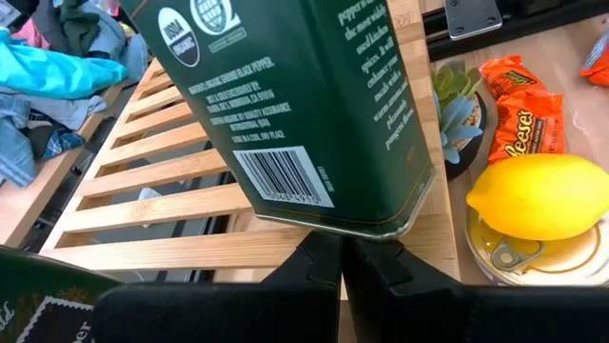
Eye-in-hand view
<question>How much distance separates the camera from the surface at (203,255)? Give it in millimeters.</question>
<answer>139 millimetres</answer>
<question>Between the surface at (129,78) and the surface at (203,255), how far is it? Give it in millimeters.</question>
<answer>1023 millimetres</answer>
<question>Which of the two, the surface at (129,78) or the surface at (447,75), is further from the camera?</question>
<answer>The surface at (129,78)</answer>
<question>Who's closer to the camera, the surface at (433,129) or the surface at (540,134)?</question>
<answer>The surface at (433,129)</answer>
